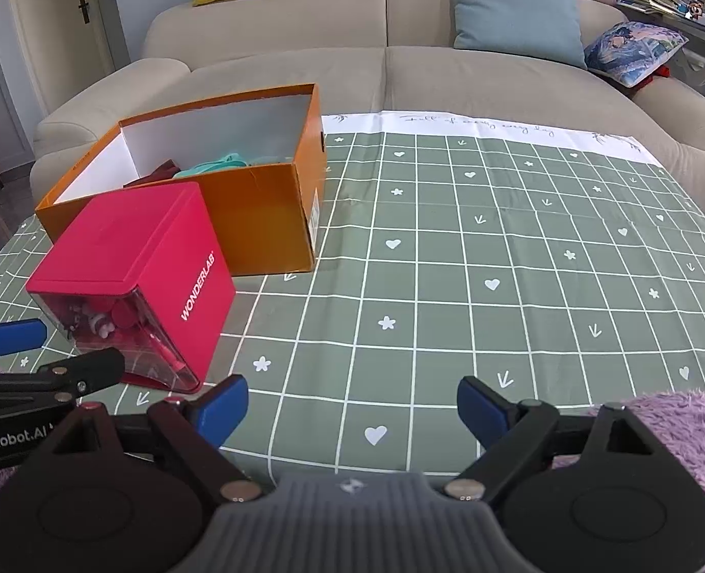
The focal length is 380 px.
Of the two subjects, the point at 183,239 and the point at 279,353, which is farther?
the point at 279,353

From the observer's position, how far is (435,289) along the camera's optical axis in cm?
32.5

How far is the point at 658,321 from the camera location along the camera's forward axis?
0.28 meters

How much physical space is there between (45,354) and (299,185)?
0.31m

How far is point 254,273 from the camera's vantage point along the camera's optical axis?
1.149 ft

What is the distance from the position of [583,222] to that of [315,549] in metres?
0.44

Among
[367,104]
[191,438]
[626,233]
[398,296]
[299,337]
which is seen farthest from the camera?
[367,104]

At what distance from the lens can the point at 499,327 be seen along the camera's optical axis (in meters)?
0.29

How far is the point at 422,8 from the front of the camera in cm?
98.1

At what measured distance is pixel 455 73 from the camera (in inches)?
29.87

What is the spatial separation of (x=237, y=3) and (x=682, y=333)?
1475 millimetres

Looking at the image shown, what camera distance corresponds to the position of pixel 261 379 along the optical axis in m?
0.27

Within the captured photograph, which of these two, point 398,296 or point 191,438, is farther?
point 398,296

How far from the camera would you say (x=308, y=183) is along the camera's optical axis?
32.3 cm

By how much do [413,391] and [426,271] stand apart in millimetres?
121

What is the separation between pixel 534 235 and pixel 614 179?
22.7 cm

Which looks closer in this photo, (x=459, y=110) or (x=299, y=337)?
(x=299, y=337)

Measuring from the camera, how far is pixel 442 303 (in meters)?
0.32

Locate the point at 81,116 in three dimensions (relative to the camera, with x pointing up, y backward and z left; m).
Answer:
(0.464, -0.772, 0.736)

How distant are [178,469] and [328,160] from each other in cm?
47.6

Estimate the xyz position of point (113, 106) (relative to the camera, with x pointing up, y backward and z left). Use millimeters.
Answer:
(514, -844, 680)

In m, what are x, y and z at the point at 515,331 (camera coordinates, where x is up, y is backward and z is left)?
(-0.036, -0.288, -0.131)

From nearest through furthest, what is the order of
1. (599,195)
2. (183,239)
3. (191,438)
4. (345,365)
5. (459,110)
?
1. (191,438)
2. (183,239)
3. (345,365)
4. (599,195)
5. (459,110)
